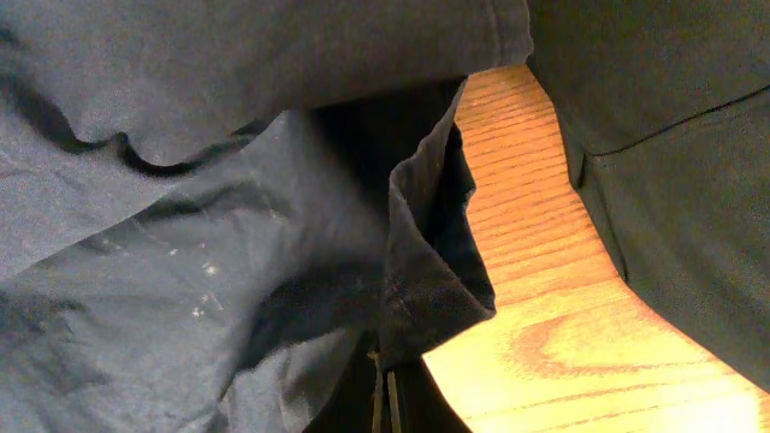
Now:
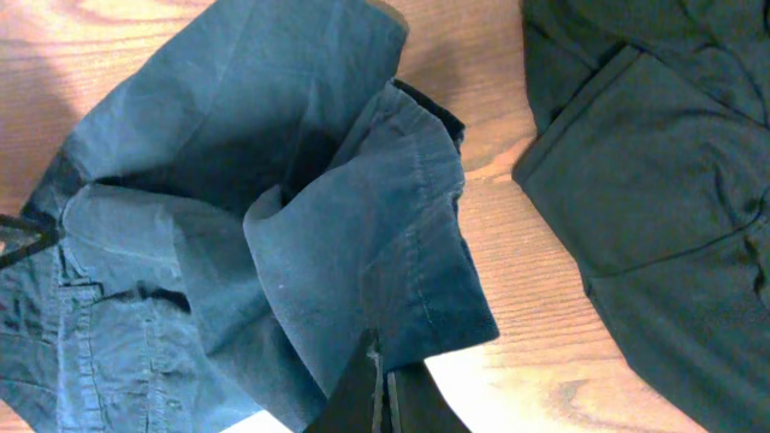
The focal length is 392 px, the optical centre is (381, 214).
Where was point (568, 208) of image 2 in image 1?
[556, 26]
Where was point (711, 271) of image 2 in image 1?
[769, 129]
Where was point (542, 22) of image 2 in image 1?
out of view
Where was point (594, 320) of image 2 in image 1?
[581, 228]
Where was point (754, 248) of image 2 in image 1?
out of view
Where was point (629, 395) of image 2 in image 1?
[620, 326]
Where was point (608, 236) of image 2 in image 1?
[619, 79]
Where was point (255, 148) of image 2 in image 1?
out of view
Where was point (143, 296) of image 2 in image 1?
out of view
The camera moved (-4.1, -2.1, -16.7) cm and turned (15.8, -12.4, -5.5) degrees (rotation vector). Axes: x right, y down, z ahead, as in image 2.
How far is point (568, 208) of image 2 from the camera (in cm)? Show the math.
In image 1: (556, 26)
Lens distortion: small
Without the rotation = (556, 26) rotated by (-15.8, 12.4, 5.5) degrees = (663, 153)
Shift in x = 663 - 568 = 95 px
Pixels from centre = 663 - 381 = 282 px
Depth = (focal length * move right - pixels from centre * move ahead) / shift = (392 * (-4.1) - 282 * (-16.7)) / 95 = (-1607.2 - (-4709.4)) / 95 = 3102.2 / 95 = 32.7 cm
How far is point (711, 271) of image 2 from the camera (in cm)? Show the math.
In image 1: (769, 129)
Lens distortion: small
Without the rotation = (769, 129) rotated by (-15.8, 12.4, 5.5) degrees = (983, 283)
Shift in x = 983 - 711 = 272 px
Pixels from centre = 983 - 381 = 602 px
Depth = (focal length * move right - pixels from centre * move ahead) / shift = (392 * (-4.1) - 602 * (-16.7)) / 272 = (-1607.2 - (-10053.4)) / 272 = 8446.2 / 272 = 31.1 cm
